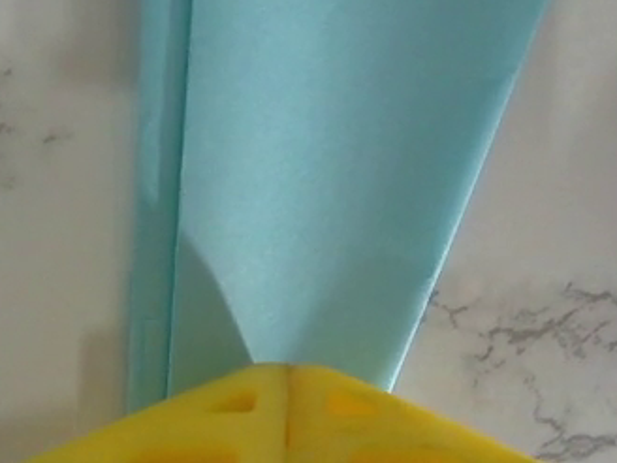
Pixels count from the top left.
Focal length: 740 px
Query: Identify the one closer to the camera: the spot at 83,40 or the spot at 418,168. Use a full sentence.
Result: When the spot at 83,40 and the spot at 418,168 are compared by distance to the camera, the closer is the spot at 83,40.
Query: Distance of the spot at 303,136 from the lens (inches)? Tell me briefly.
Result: The depth of the spot at 303,136 is 4 inches.
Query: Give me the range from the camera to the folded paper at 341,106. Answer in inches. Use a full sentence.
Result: From the lens, the folded paper at 341,106 is about 4 inches away.
